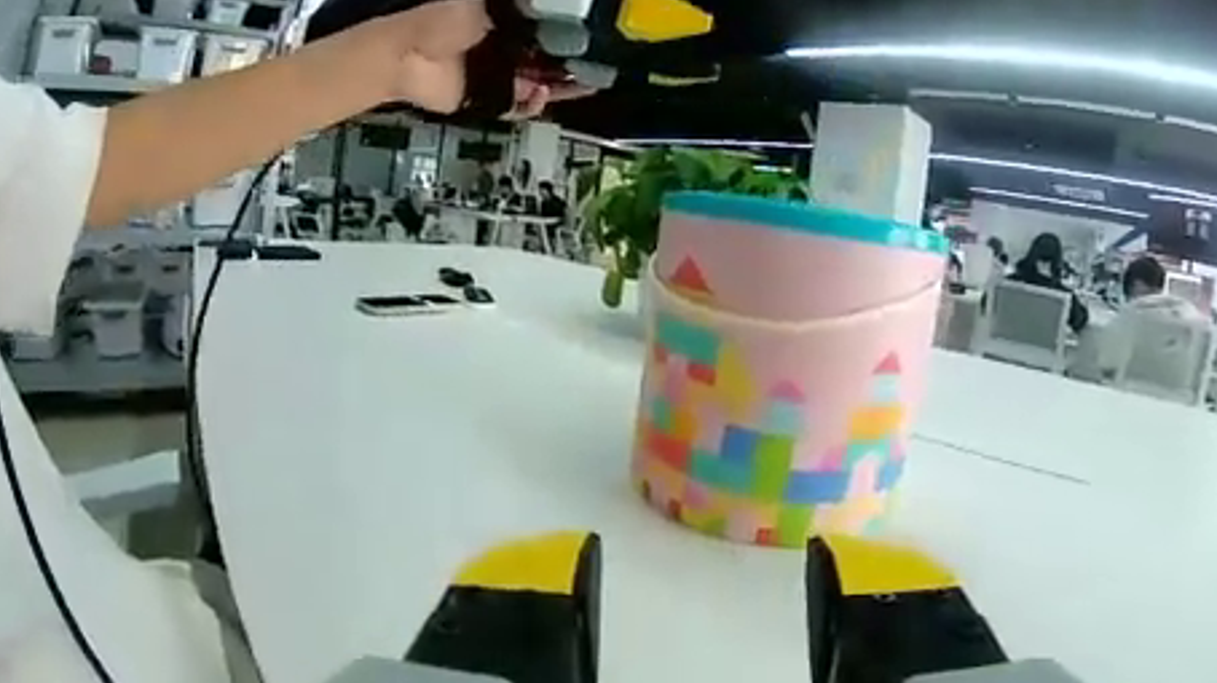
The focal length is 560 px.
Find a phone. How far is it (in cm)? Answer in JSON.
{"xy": [384, 306], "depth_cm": 74.5}
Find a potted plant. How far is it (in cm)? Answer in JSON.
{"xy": [623, 218], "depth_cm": 78.6}
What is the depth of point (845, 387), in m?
0.298
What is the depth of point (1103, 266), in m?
4.858
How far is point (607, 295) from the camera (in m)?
0.879
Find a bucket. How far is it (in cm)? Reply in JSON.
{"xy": [789, 314], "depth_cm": 29.5}
